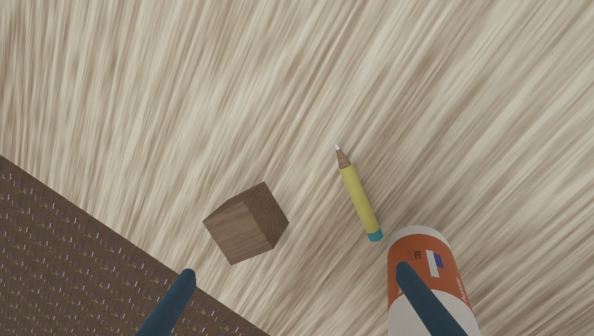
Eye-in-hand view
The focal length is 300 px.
how much to move the arm left or right and up or down so it lines up with the marker at x=358, y=197
Answer in inches.
Answer:
Right 2.2 inches; up 0.1 inches.
Quick check: fingertips to the bottle at x=434, y=272, along the approach axis, how far, in inches?
Answer:
2.7 inches.
After going 2.5 inches forward, am I still short of the cube at x=247, y=224? Return a boolean.
Answer:
True
The point at x=577, y=104 sideways from the fingers: how far, in inches?
Answer:
Right 7.8 inches.
